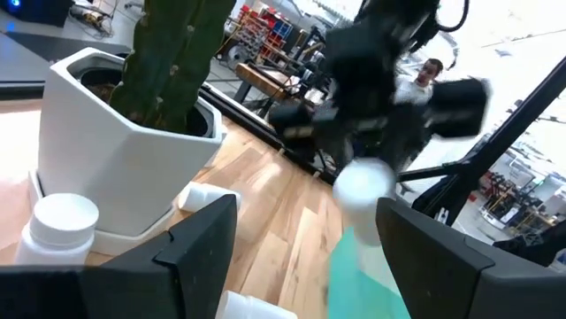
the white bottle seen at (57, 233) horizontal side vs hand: left
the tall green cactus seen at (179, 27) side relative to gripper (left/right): left
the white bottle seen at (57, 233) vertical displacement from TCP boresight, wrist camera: down: 4.7 centimeters
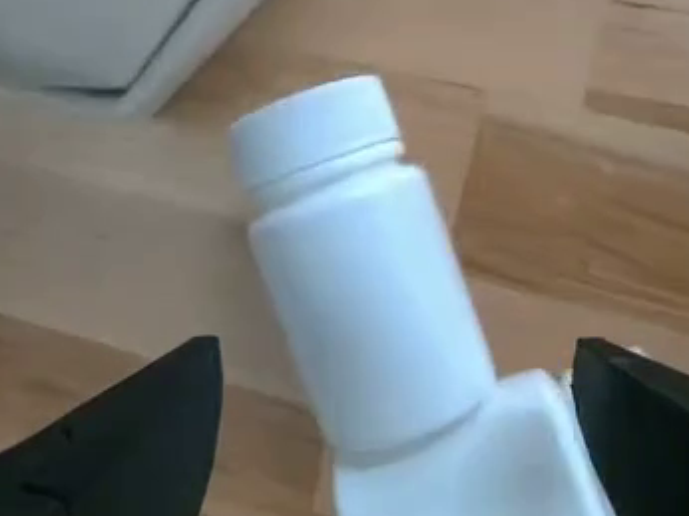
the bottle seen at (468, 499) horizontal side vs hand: right
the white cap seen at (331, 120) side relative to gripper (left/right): left
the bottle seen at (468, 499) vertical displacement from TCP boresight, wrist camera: down: 3.5 centimeters
